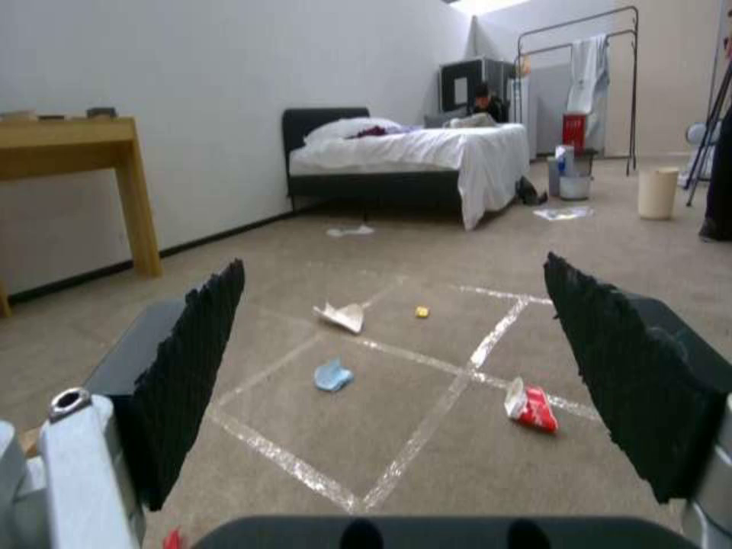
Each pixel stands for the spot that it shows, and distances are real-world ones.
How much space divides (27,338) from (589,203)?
373.4 centimetres

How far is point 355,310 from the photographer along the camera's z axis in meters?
1.551

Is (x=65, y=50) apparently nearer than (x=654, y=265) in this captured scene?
No

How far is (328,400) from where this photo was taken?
3.646 feet

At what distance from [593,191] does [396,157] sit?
1.938m

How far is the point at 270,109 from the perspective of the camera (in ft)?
11.757

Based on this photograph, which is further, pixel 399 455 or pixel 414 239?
pixel 414 239

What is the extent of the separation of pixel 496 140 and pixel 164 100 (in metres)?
2.587

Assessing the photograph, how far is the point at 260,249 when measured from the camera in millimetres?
2790

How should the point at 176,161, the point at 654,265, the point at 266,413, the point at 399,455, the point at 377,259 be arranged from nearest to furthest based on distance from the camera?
1. the point at 399,455
2. the point at 266,413
3. the point at 654,265
4. the point at 377,259
5. the point at 176,161

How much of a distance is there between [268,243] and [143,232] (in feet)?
2.838

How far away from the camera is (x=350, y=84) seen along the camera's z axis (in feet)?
14.578

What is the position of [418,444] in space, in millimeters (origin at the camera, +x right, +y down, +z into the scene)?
(130, 318, 914)

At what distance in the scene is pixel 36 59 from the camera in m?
2.248

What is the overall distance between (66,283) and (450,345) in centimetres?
251.1

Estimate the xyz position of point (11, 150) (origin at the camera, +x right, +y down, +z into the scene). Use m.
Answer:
(-1.935, -0.502, 2.014)

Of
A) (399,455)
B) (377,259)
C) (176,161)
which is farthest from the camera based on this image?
(176,161)

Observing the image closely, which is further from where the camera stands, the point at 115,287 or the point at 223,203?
the point at 223,203

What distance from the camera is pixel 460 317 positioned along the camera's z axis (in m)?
1.485

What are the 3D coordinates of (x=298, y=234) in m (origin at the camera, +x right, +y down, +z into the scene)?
(-0.570, -0.248, 3.115)

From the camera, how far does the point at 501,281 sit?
1765 millimetres

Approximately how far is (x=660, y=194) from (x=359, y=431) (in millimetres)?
2463

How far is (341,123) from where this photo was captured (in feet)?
12.416
